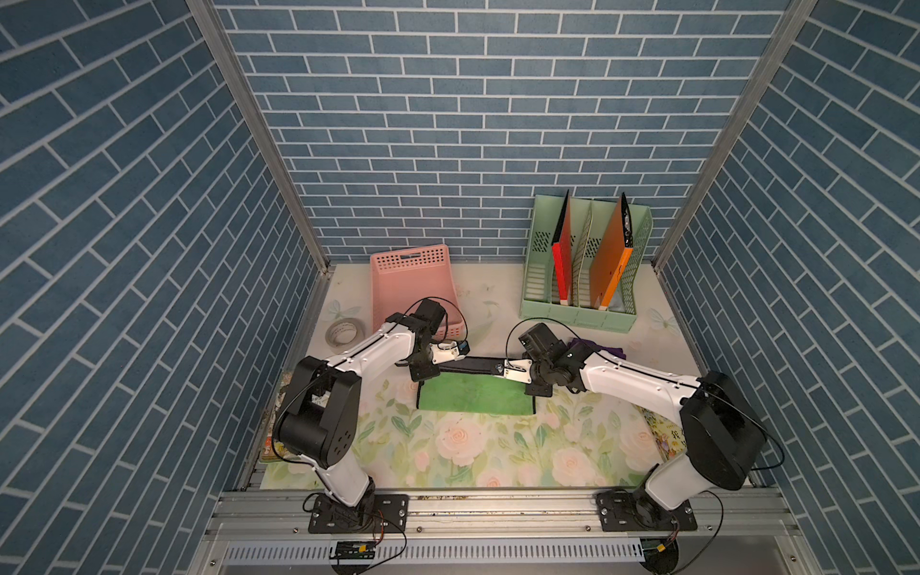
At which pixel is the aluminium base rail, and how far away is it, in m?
(509, 531), 0.737 m
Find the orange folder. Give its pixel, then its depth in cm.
(606, 274), 93.5 cm
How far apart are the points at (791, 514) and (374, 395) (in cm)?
97.7
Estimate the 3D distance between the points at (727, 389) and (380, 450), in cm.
71.9
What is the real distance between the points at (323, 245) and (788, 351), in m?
1.305
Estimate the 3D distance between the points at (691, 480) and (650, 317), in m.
0.634
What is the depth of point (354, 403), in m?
0.482
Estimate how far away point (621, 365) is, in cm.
57.4
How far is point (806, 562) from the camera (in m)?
0.713
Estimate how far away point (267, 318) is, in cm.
93.7
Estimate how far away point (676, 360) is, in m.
1.000
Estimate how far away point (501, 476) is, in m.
0.808
